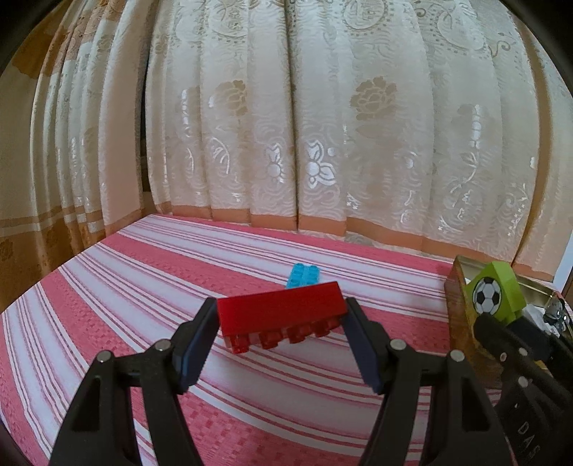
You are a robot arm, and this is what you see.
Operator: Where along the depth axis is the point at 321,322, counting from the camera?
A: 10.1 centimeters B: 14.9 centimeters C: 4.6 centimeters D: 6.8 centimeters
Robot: A: 10.1 centimeters
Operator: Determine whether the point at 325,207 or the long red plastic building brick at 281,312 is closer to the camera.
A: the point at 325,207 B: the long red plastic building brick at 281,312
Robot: B: the long red plastic building brick at 281,312
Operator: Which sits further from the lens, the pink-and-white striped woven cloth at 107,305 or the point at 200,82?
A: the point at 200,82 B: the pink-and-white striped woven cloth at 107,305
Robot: A: the point at 200,82
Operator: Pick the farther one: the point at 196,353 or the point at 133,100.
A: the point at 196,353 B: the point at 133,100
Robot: B: the point at 133,100
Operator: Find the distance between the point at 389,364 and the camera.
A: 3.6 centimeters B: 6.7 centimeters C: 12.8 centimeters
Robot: B: 6.7 centimeters
